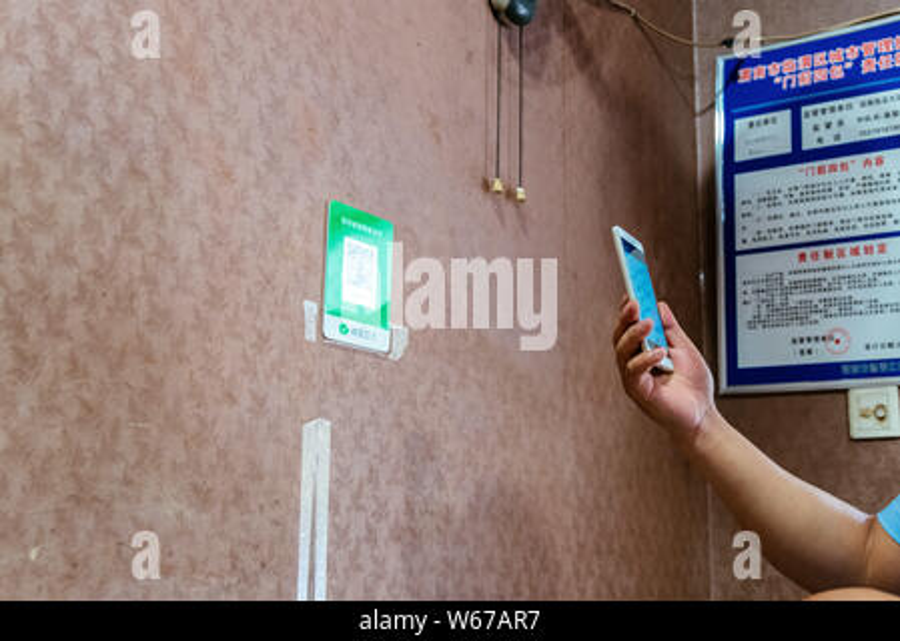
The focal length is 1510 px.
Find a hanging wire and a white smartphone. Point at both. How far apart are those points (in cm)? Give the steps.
Hanging wire: at (522, 105), depth ≈ 198.7 cm
White smartphone: at (642, 291), depth ≈ 168.3 cm
Difference in the image plane ≈ 27.7 cm
Depth difference = 198.7 - 168.3 = 30.4 cm
Total distance = √(difference in the image plane² + depth difference²) = √(27.7² + 30.4²) = 41.1 cm
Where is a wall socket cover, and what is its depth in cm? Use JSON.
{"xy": [874, 413], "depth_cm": 224.6}
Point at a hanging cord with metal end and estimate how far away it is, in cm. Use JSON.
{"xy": [500, 107], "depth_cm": 193.9}
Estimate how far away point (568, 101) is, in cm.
211.7
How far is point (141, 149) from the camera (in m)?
1.432
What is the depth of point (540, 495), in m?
1.921
